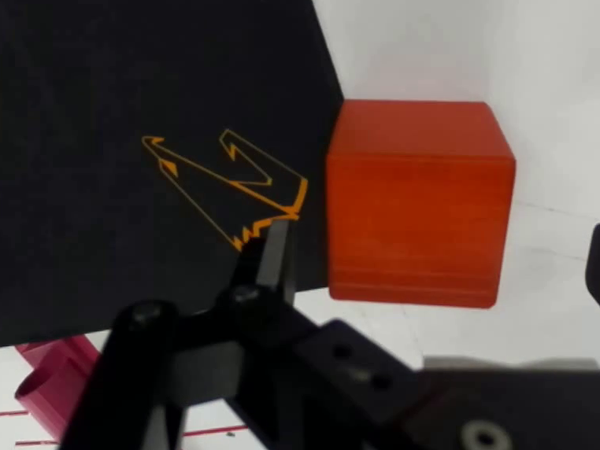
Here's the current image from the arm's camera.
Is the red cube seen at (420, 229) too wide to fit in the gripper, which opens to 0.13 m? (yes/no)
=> No.
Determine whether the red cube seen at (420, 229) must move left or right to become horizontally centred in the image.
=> Left.
